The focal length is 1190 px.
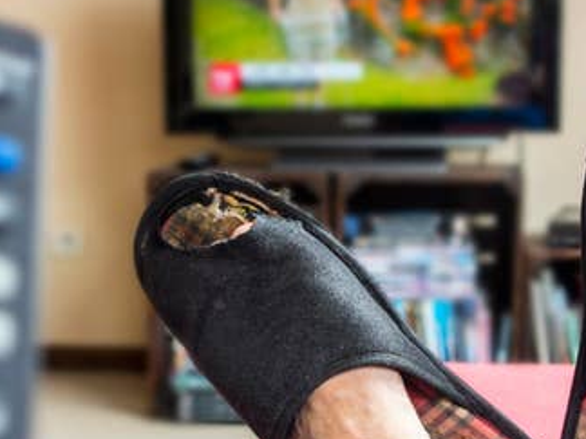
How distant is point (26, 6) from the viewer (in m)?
2.52

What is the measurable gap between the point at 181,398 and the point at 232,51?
0.79 meters

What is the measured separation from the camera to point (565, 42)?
237 centimetres

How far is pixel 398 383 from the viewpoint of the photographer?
24.1 inches

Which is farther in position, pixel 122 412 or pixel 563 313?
pixel 122 412

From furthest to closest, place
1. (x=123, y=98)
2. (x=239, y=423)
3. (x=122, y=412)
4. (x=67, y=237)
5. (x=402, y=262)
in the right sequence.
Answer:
1. (x=123, y=98)
2. (x=122, y=412)
3. (x=402, y=262)
4. (x=239, y=423)
5. (x=67, y=237)

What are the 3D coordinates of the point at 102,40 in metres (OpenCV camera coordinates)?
(-0.41, -0.38, 2.55)

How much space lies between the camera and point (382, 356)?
0.61 meters

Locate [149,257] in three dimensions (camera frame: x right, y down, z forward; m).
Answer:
(-0.07, 0.02, 0.61)

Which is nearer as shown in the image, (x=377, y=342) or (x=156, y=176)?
(x=377, y=342)

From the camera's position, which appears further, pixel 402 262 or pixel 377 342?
pixel 402 262

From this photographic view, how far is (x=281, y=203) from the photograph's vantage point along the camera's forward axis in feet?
2.16

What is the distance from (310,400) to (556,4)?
5.83 ft

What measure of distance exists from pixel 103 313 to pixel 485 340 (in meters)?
0.63

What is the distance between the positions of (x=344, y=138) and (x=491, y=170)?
0.29 m

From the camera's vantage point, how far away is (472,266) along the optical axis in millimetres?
2037

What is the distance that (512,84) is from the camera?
89.9 inches

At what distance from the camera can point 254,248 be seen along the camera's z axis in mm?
643

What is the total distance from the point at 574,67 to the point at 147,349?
1000mm

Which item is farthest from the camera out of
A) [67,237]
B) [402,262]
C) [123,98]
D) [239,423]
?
[123,98]

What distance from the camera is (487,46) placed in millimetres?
2275

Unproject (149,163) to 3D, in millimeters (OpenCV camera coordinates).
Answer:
(-308, -120, 2548)

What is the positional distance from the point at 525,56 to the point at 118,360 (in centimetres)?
96
